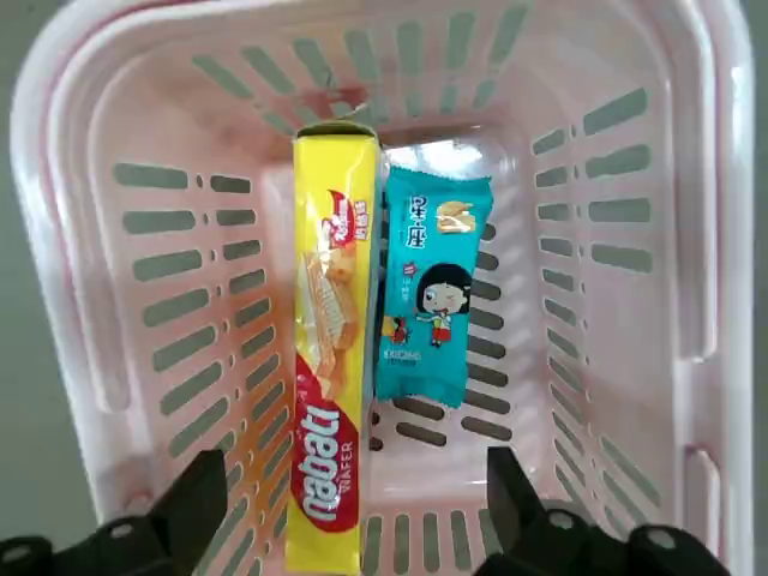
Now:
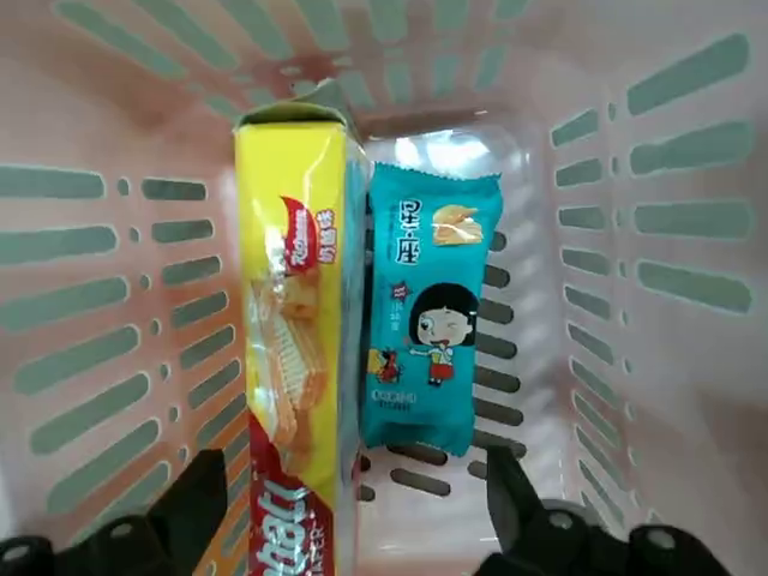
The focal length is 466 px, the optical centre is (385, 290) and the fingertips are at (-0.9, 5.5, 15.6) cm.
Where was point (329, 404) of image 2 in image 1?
[358, 346]
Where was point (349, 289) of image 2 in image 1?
[373, 263]
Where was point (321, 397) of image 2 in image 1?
[353, 341]
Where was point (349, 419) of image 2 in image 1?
[369, 367]
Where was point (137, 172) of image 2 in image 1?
[208, 169]
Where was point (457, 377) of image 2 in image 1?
[454, 340]
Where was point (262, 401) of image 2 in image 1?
[308, 344]
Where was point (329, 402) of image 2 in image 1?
[359, 345]
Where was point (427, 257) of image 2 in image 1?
[432, 242]
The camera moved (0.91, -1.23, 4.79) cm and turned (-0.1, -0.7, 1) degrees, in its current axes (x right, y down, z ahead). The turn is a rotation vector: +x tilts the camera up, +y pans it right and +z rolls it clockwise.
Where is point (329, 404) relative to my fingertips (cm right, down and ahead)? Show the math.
Match in image 1: (358, 346)
Lens distortion: small
With the camera's turn undone = (358, 346) rotated by (0.1, 0.7, -1) degrees = (365, 346)
Parallax in y = 346 - 404 = -58 px
Pixels from centre = 346 - 290 = 56 px
Depth = (focal length * move down - pixels from centre * move ahead) / parallax = (466 * (-1.23) - 56 * 4.79) / (-58) = (-573.18 - 268.24) / (-58) = -841.42 / (-58) = 14.5 cm
Right of the camera = (x - centre x) * depth / focal length = (329 - 385) * 14.5 / 466 = -1.7 cm
Down from the camera = (y - centre y) * depth / focal length = (404 - 290) * 14.5 / 466 = 3.5 cm
Offset = (right, down, depth) - fingertips = (-1.7, 3.5, 14.5) - (-0.9, 5.5, 15.6) = (-0.8, -2.0, -1.1) cm
If I closed now, would that point be between the fingertips? no
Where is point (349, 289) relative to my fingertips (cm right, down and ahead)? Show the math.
Match in image 1: (373, 263)
Lens distortion: small
With the camera's turn undone = (373, 263) rotated by (0.1, 0.7, -1) degrees = (378, 262)
Parallax in x = 378 - 349 = 29 px
Pixels from centre = 378 - 385 = -7 px
Depth = (focal length * move right - pixels from centre * move ahead) / parallax = (466 * 0.91 - (-7) * 4.79) / 29 = (424.06 - (-33.53)) / 29 = 457.59 / 29 = 15.8 cm
Right of the camera = (x - centre x) * depth / focal length = (349 - 385) * 15.8 / 466 = -1.2 cm
Down from the camera = (y - centre y) * depth / focal length = (289 - 290) * 15.8 / 466 = 0.0 cm
Offset = (right, down, depth) - fingertips = (-1.2, 0.0, 15.8) - (-0.9, 5.5, 15.6) = (-0.3, -5.5, 0.2) cm
If I closed now, would that point be between the fingertips? no
